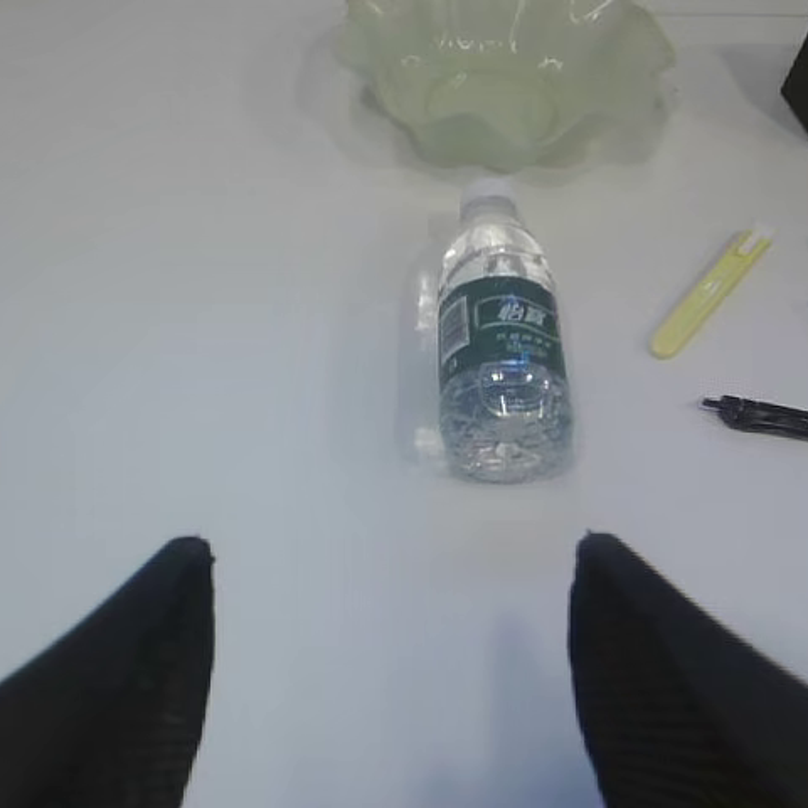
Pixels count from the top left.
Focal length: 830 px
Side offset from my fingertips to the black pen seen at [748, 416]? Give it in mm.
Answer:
right by 182
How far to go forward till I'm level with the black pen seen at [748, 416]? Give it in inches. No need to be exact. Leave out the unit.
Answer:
11
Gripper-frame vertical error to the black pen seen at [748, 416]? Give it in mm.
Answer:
down by 95
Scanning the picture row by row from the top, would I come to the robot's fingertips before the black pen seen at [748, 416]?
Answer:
no
